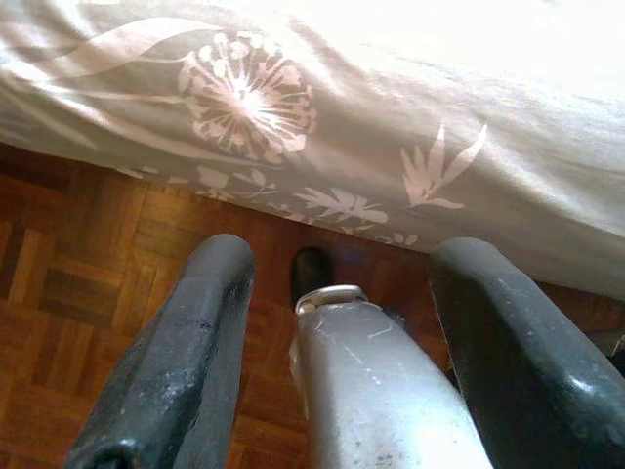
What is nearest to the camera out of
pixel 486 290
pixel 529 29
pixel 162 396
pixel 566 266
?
pixel 162 396

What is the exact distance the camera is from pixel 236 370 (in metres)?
0.08

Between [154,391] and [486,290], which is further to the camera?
[486,290]

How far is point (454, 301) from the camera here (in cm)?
9.0

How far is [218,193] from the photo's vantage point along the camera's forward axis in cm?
35.8

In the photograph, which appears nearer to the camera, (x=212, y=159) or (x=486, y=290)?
(x=486, y=290)

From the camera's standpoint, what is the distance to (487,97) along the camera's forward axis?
0.21m

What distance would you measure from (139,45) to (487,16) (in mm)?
196

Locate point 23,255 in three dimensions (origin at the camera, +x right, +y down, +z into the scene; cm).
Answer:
(-60.5, 4.1, 82.0)

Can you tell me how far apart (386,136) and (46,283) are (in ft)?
2.81

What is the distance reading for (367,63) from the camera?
8.55 inches

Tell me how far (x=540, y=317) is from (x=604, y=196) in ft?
0.69

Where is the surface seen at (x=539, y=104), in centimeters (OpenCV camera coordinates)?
(12.2, -7.2, 21.4)

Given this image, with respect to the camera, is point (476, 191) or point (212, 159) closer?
point (476, 191)

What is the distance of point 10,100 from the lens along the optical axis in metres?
0.26

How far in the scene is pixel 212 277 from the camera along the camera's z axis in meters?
0.08

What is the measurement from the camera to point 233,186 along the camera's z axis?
0.33 metres

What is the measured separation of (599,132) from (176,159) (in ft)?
0.89

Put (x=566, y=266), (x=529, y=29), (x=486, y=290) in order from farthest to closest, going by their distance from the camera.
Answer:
(x=566, y=266) > (x=529, y=29) > (x=486, y=290)

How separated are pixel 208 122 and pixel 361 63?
10.5cm

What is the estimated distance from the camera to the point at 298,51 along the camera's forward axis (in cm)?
22.0

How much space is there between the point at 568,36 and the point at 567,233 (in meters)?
0.11

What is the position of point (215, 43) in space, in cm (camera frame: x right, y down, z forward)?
(-5.6, -10.9, 22.3)
